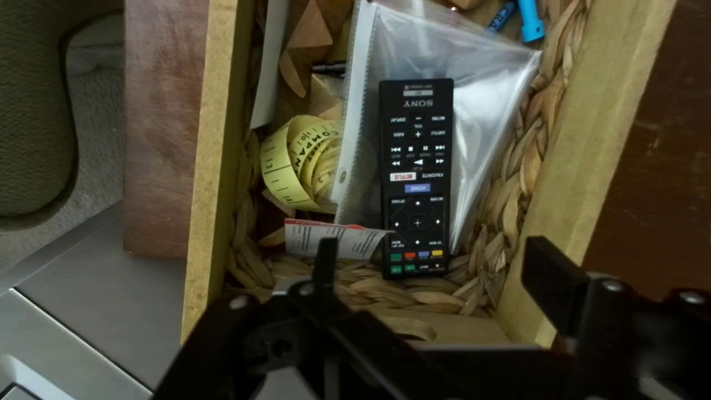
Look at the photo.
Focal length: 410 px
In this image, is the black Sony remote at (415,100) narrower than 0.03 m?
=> no
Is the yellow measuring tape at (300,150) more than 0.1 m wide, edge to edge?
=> no
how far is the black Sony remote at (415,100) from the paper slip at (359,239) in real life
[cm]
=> roughly 9.0 cm
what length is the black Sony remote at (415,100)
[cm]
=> roughly 12.6 cm
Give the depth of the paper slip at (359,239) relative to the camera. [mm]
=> roughly 250 mm
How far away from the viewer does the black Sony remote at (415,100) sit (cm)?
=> roughly 24.3 cm
